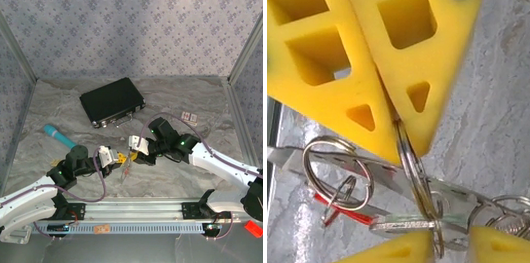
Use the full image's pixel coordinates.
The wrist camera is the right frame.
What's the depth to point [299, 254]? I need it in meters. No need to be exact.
0.27 meters
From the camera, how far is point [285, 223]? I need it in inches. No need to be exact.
11 inches
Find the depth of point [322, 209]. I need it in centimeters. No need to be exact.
28 centimeters
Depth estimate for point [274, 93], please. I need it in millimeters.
83 millimeters
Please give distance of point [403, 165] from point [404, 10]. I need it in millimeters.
33 millimeters
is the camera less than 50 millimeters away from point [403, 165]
no
